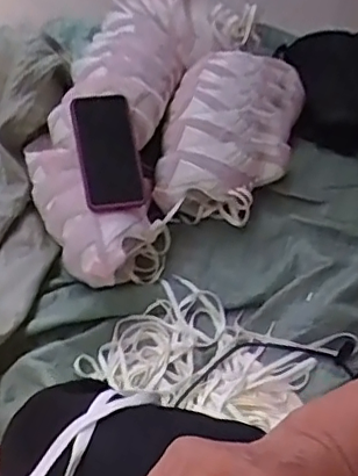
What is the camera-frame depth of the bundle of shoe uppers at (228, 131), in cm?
110.6
